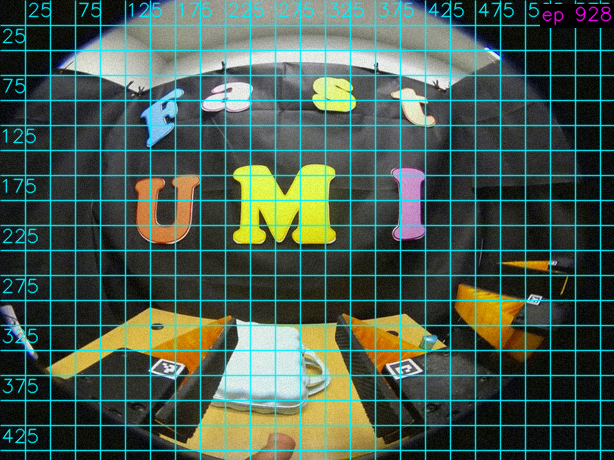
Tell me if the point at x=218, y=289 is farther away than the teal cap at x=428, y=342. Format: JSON {"answer": true}
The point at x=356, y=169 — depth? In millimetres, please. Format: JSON {"answer_mm": 655}
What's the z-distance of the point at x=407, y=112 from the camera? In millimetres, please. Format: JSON {"answer_mm": 658}
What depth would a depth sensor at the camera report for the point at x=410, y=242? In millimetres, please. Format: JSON {"answer_mm": 665}
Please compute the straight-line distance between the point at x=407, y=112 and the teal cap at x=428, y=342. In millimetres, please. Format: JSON {"answer_mm": 929}
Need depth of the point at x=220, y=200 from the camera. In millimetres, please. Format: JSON {"answer_mm": 628}
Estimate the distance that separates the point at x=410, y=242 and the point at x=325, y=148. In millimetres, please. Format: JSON {"answer_mm": 481}
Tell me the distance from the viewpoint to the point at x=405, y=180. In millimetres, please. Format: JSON {"answer_mm": 655}
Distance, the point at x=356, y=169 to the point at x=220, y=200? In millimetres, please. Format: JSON {"answer_mm": 476}
